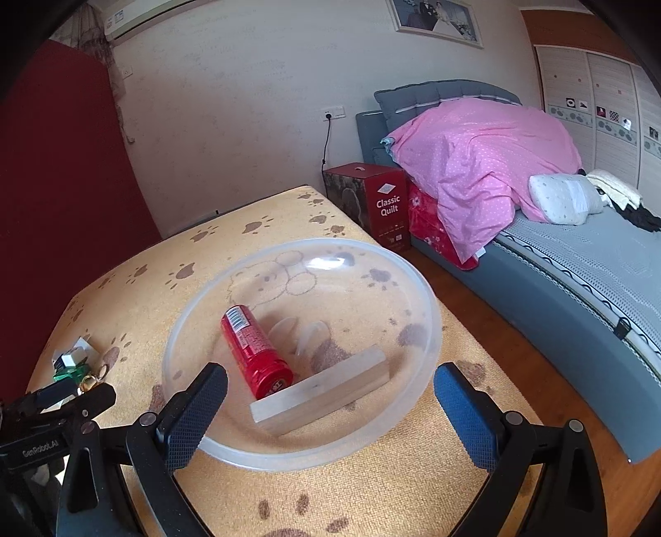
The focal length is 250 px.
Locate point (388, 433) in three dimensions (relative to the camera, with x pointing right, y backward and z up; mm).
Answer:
(35, -137, -87)

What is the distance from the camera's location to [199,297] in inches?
9.22

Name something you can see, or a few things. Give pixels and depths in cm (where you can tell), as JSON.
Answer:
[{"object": "red cylinder can", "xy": [254, 351], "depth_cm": 16.7}, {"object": "wooden block", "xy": [326, 390], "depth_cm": 14.0}, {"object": "clear plastic bowl", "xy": [430, 314]}, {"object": "pink quilt", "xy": [483, 165], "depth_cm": 79.5}]

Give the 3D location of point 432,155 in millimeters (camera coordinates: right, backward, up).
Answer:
(496, -1057, 670)

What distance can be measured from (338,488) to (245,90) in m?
1.821

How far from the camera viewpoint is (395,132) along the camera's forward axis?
4.376 ft

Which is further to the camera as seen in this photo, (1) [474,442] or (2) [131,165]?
(2) [131,165]

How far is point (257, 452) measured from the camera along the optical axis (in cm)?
13.8

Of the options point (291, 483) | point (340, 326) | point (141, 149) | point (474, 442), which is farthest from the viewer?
point (141, 149)

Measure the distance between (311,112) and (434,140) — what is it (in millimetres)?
860

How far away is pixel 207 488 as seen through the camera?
11.9cm

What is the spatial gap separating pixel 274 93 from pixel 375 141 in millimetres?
760

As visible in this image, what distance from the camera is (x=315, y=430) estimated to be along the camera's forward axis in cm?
14.9

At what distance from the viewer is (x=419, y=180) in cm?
121.3

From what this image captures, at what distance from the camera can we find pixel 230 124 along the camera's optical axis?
1.264 meters

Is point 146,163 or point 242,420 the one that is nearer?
point 242,420

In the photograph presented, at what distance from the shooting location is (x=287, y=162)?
1.520m

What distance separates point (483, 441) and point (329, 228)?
33.8 cm
